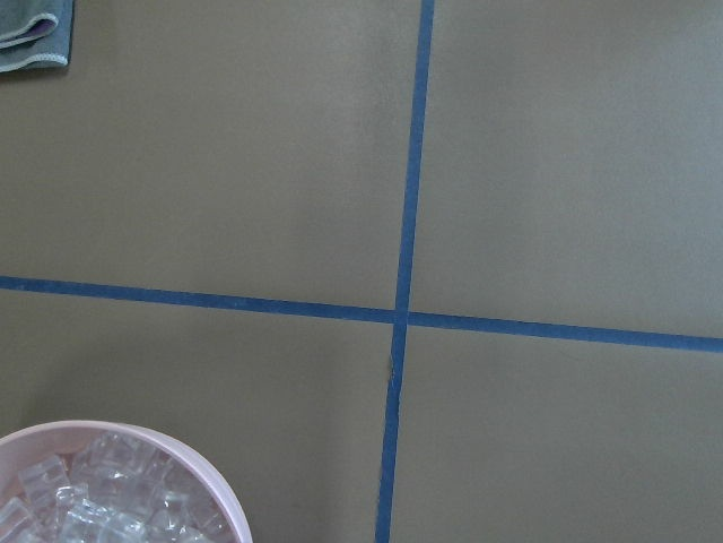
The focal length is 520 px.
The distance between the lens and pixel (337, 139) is 40.4 cm.
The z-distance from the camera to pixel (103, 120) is 41.3 cm.
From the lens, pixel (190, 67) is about 41.6 cm away.
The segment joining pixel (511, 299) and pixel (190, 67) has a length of 30.9 cm.
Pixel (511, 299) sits 38.5 cm from the camera.
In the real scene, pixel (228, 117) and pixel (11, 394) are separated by 26.5 cm, point to point.
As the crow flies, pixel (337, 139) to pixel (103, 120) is 18.7 cm.
